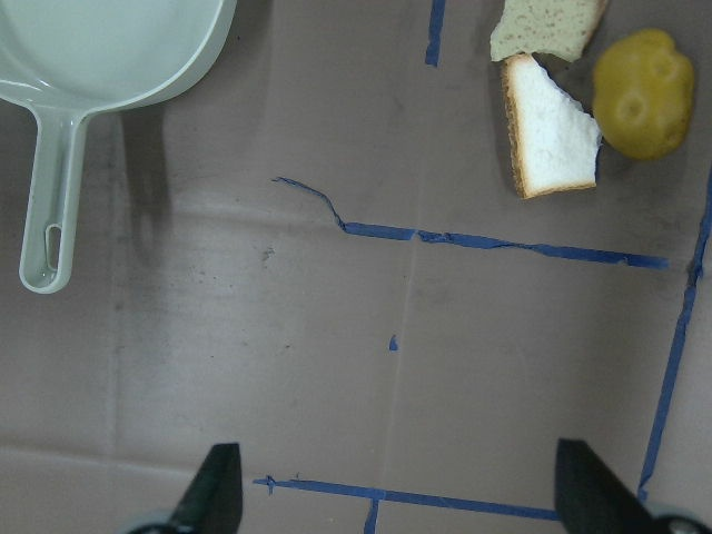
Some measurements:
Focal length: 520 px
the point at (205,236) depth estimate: 0.438 meters.
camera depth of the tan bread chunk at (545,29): 0.390 meters.
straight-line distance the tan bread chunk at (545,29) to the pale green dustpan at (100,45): 0.349 meters.
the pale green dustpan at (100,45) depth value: 0.413 meters.
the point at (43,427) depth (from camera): 0.474 meters.
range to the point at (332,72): 0.412 meters.
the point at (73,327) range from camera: 0.457 meters.
